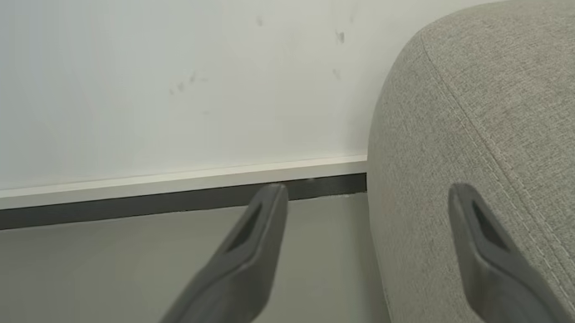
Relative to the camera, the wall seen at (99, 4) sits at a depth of 45.2cm.
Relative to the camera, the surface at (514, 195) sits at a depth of 16.4cm.
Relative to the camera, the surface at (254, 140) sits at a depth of 54.2cm.
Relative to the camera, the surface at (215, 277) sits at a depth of 8.4cm.
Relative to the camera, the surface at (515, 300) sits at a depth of 6.8cm.
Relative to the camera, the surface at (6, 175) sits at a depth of 58.7cm.
